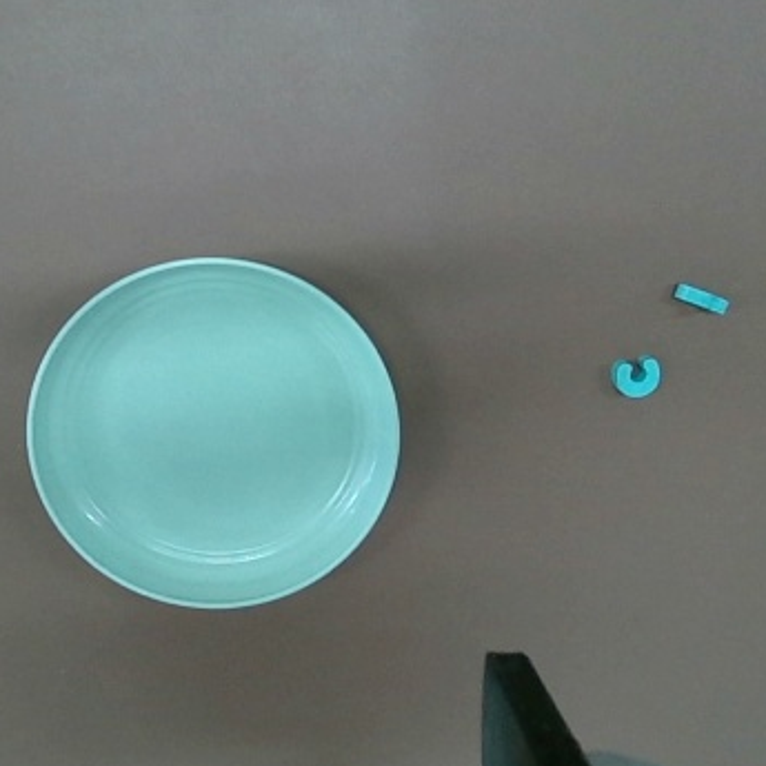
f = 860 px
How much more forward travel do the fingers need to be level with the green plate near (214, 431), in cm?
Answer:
around 31.6 centimetres
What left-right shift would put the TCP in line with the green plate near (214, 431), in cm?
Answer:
left: 3.1 centimetres
